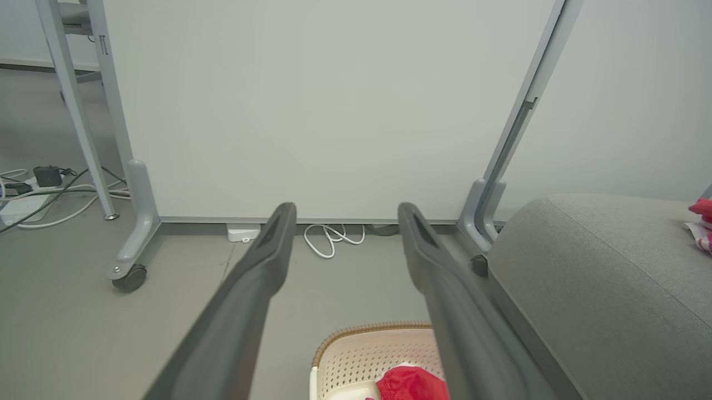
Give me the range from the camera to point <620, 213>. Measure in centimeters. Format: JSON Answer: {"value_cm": 50.7}
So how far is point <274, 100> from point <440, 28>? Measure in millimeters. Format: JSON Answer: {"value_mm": 416}
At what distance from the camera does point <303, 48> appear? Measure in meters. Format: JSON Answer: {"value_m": 0.582}
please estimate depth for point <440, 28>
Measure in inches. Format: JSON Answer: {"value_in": 24.1}
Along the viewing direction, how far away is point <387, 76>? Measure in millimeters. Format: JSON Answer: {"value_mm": 646}
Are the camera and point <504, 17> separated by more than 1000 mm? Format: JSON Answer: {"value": false}
